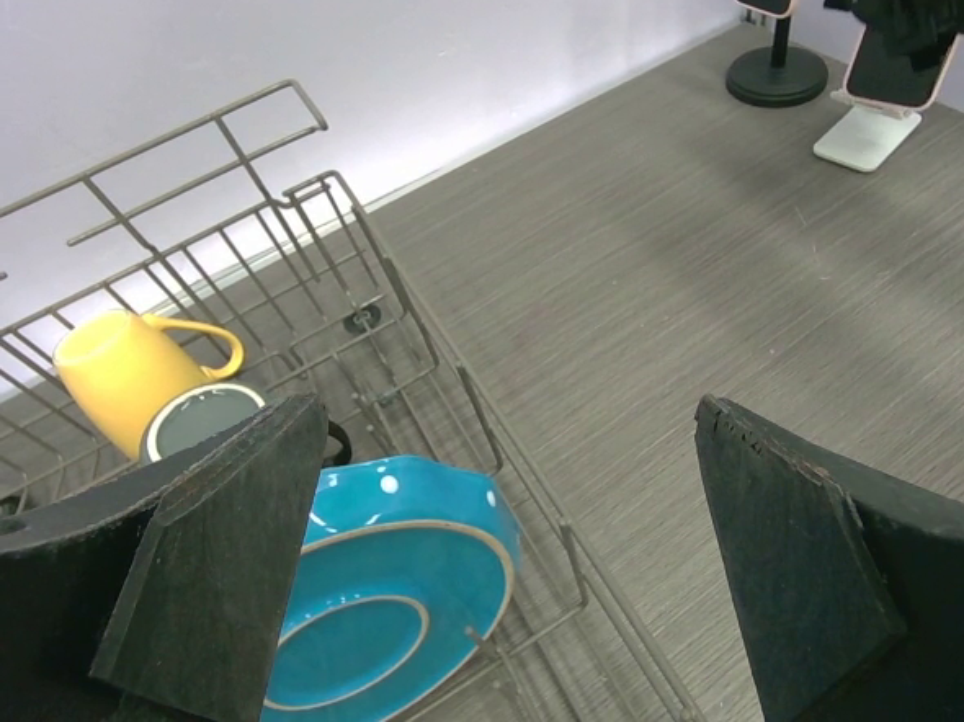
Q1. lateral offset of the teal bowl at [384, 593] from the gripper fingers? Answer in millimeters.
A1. 57 millimeters to the left

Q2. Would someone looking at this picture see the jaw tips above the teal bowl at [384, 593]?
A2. yes

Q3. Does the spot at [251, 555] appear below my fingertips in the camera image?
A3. yes

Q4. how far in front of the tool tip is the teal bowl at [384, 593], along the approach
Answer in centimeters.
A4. 0.9 centimeters

